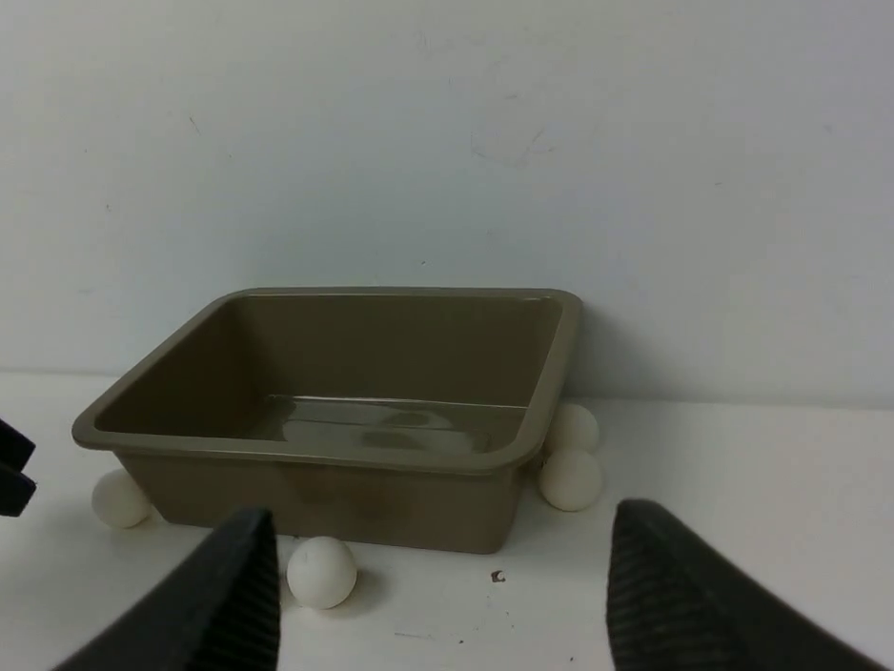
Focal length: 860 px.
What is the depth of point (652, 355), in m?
0.657
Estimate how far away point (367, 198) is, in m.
0.662
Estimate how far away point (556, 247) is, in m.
0.636
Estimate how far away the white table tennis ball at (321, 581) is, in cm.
48.5
